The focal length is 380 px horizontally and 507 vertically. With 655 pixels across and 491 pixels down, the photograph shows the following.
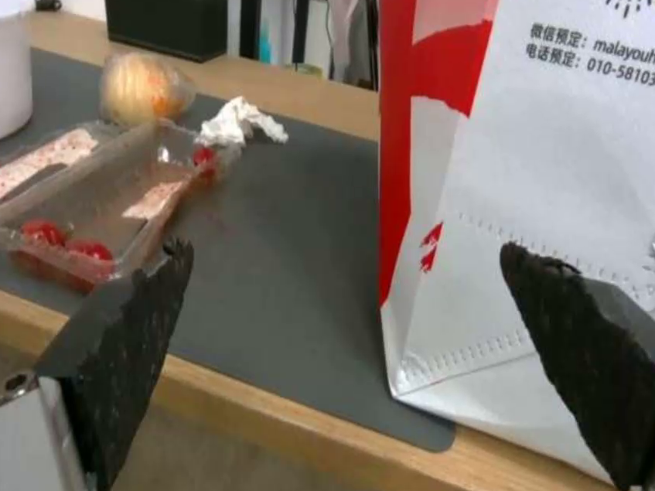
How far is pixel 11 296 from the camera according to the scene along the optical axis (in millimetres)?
258

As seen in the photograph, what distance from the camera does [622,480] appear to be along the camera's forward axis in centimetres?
8.3

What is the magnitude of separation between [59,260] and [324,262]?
19.3 centimetres

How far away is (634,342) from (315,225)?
0.299 metres

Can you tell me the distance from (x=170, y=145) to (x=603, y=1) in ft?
1.228

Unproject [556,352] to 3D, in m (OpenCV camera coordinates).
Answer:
(0.062, 0.022, 0.103)

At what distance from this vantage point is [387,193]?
236 mm

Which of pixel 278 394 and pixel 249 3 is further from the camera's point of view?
pixel 249 3

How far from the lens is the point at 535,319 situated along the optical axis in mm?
111

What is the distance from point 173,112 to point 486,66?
15.92 inches

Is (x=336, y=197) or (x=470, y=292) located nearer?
(x=470, y=292)

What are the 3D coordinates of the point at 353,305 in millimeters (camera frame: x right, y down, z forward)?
(20, 35, 292)

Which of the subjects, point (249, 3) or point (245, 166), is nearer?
point (245, 166)

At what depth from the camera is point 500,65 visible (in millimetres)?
172

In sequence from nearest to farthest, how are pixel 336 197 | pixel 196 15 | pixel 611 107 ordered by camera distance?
1. pixel 611 107
2. pixel 336 197
3. pixel 196 15

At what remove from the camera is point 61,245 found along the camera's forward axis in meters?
0.265

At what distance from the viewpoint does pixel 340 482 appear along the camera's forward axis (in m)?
0.221

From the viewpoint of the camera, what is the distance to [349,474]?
218 millimetres

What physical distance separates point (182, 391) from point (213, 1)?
0.677 m

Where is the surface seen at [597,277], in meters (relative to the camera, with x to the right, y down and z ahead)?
(0.125, 0.011, 0.175)

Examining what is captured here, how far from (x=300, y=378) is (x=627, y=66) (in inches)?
7.85

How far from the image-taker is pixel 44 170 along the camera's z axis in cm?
32.8

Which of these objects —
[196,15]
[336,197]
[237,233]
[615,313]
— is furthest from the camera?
[196,15]
